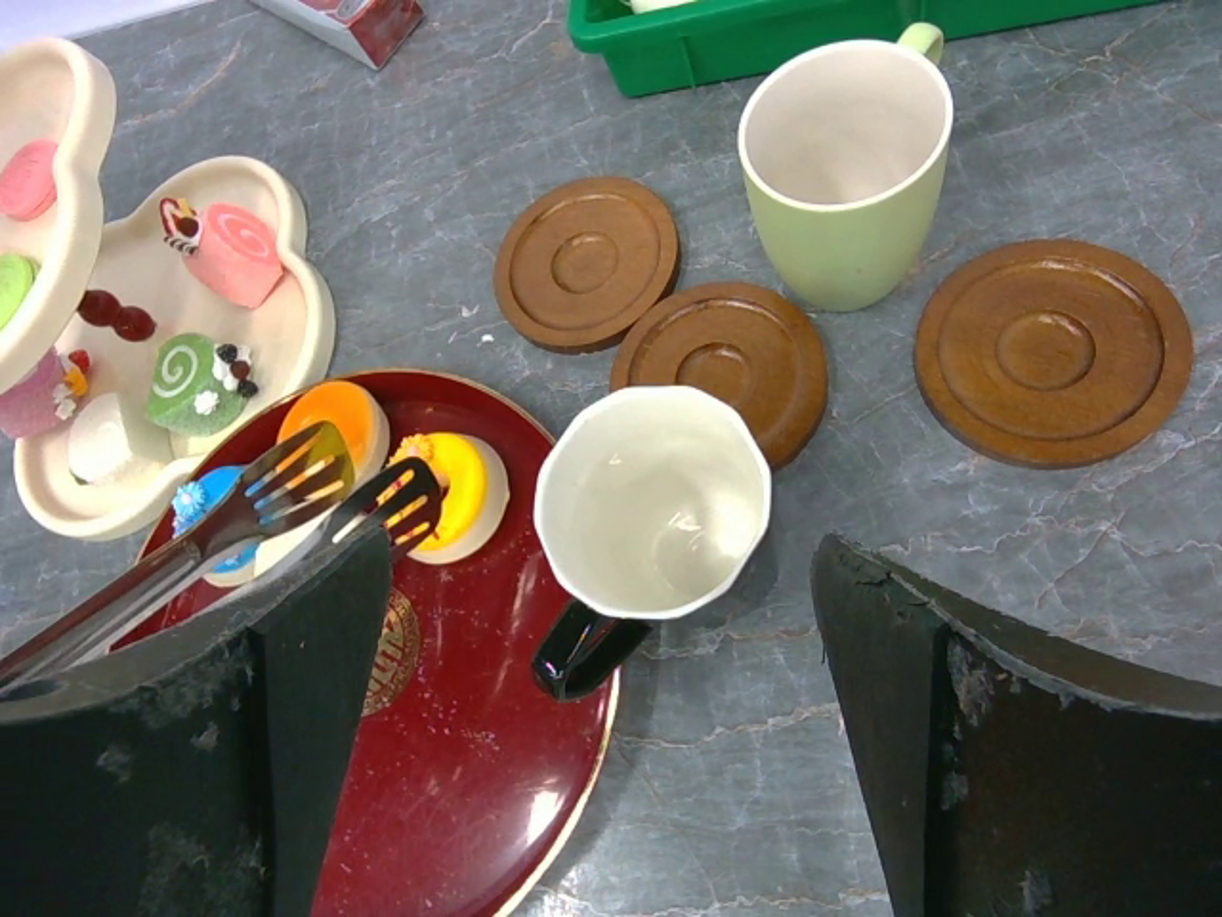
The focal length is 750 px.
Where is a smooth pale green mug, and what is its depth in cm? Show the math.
Pixel: (841, 155)
Edges: (844, 42), (844, 310)
Size in the image = 310 - 42 = 268 px
True size ≈ 11.7 cm
Distance = focal length * true size / size in the image = 750 * 11.7 / 268 = 32.7 cm
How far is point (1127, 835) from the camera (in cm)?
6.3
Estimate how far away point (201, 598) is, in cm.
43.8
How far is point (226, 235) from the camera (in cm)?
46.5
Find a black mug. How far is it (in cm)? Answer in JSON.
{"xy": [650, 501], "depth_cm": 32.1}
